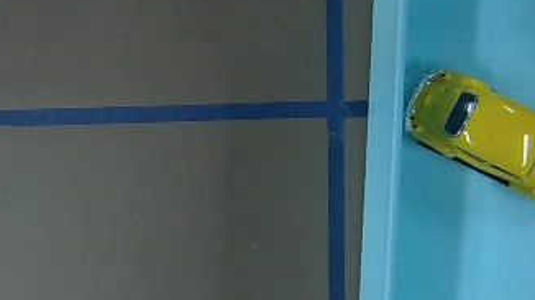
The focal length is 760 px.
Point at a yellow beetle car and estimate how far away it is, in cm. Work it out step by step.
Location: (532, 153)
Opposite edges: (481, 170), (515, 101)
Size in the image = √((515 − 481)² + (170 − 101)²) = 77 px
Actual size ≈ 4.3 cm
Depth = focal length × actual size / size in the image = 760 × 4.3 / 77 = 42.4 cm
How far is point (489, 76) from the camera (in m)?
0.450
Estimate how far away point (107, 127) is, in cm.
46.0
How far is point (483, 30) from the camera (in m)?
0.446
